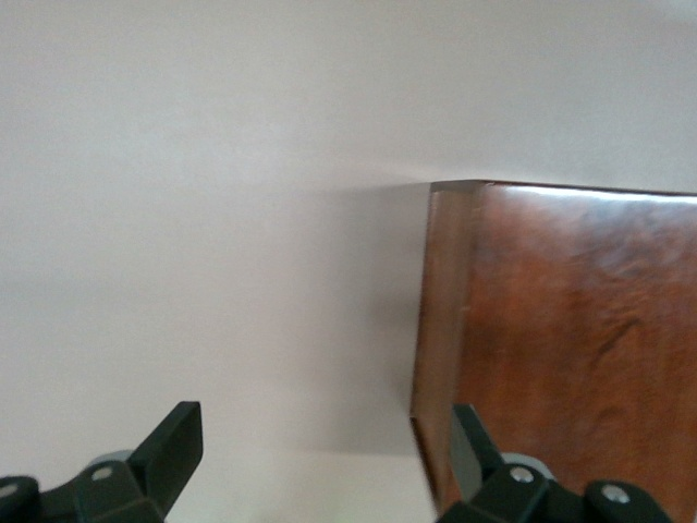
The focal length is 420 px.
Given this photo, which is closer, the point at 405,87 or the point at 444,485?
the point at 444,485

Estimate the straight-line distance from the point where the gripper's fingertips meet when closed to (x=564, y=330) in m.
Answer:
0.31

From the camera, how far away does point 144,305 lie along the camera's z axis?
599mm

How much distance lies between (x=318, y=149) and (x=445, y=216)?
200 mm

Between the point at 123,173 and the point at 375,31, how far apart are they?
38.5 centimetres

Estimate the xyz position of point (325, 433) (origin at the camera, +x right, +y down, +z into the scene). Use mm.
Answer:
(-40, 251, 633)

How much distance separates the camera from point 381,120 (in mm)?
560

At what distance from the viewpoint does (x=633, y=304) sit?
0.39m

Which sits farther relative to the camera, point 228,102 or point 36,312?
point 36,312

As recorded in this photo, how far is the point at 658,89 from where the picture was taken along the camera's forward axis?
0.56 metres

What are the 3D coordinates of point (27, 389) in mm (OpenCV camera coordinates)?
(-479, 182, 618)

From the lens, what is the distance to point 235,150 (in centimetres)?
56.5

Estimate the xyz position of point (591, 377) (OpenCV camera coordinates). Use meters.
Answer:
(0.228, 0.106, 0.398)

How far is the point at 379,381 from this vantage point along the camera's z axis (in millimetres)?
620

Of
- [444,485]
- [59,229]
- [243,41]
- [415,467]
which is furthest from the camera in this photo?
[415,467]

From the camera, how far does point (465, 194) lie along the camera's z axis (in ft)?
1.34

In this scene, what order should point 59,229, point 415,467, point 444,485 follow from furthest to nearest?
point 415,467 > point 59,229 > point 444,485

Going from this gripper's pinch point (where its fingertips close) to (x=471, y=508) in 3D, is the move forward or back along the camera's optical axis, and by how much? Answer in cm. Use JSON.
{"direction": "back", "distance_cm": 7.7}

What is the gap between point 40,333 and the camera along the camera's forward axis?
605 mm

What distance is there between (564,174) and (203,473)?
2.250 ft

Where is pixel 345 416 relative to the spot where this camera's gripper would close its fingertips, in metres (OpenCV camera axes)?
(0.001, 0.162, 0.465)

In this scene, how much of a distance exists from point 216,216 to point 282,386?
262 mm

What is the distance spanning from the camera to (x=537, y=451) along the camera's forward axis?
41.1 cm

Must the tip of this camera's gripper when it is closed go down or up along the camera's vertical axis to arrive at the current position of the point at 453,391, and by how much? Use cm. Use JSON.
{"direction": "down", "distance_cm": 5.8}

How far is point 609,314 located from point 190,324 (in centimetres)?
51.9

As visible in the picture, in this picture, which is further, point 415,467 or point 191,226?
point 415,467

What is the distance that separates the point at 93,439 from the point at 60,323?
18.5 centimetres
